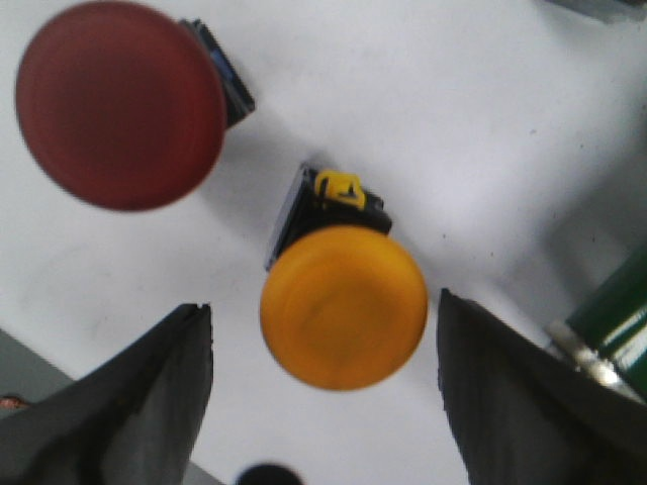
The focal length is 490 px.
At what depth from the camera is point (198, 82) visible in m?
0.10

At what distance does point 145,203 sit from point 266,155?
7.8 centimetres

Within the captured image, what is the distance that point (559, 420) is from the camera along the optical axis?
72 millimetres

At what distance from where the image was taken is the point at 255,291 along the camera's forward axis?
187 millimetres

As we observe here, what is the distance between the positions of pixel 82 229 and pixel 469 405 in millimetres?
140

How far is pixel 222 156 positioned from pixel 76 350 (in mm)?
92

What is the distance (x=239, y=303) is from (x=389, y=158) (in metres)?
0.08

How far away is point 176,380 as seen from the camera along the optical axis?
9.4cm

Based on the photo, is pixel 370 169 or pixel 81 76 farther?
pixel 370 169

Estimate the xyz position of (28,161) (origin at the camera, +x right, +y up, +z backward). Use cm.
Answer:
(-9.9, 2.0, -16.8)

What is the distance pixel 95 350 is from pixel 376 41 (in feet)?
0.50

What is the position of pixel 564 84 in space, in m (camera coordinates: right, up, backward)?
(0.085, 0.048, -0.177)

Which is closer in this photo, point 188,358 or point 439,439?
point 188,358

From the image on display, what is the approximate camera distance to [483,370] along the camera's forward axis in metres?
0.10

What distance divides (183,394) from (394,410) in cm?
13.0

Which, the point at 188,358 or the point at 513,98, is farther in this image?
the point at 513,98

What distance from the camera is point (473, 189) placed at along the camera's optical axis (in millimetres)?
184

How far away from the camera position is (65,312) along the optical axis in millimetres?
183

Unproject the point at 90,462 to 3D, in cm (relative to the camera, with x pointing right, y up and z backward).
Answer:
(-3.0, -3.1, -6.4)

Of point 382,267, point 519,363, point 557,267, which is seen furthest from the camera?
point 557,267

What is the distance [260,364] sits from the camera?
7.69 inches

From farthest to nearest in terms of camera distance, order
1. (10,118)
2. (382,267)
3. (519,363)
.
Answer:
(10,118) > (382,267) > (519,363)

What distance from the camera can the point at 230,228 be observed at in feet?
0.59
